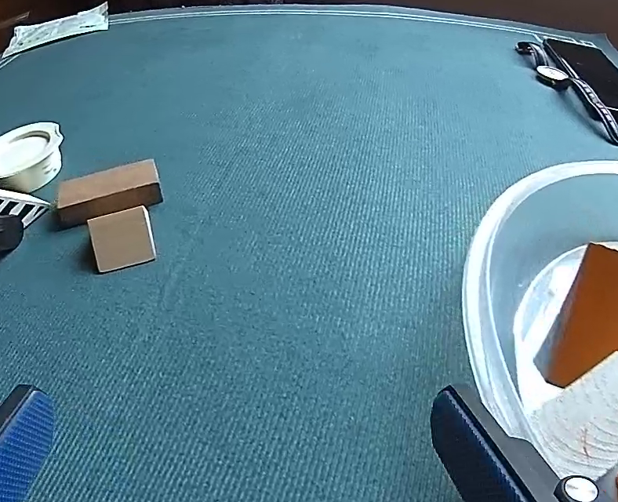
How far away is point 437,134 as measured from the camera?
30.6cm

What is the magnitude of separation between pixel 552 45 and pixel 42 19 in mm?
1187

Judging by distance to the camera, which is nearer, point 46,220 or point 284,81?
point 46,220

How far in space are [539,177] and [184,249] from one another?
178 millimetres

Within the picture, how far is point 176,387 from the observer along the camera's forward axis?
0.573 feet

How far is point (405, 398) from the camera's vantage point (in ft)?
0.56

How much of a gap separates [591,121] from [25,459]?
1.323ft

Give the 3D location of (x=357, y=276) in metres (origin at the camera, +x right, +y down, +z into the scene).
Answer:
(0.022, 0.011, 0.216)

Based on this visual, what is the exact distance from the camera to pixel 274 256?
22.6 centimetres

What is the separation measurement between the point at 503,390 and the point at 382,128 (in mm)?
217

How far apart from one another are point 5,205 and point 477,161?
0.911 ft

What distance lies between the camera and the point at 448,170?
27.6 cm

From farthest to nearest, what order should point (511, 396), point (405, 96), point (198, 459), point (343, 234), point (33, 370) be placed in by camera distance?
point (405, 96)
point (343, 234)
point (33, 370)
point (198, 459)
point (511, 396)

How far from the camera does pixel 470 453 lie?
9.3 cm

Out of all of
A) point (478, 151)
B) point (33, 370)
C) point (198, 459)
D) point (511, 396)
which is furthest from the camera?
point (478, 151)

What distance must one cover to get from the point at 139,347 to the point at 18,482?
0.351ft

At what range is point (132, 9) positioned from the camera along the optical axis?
3.213ft

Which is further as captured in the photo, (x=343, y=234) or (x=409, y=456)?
(x=343, y=234)

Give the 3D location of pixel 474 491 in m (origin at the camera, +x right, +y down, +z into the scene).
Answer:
(0.037, 0.050, 0.090)

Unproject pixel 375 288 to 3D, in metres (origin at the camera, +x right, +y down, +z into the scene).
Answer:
(0.029, 0.016, 0.210)

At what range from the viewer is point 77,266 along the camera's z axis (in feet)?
0.73

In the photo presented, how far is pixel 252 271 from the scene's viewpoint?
21.9 centimetres

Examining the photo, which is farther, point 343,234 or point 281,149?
point 281,149
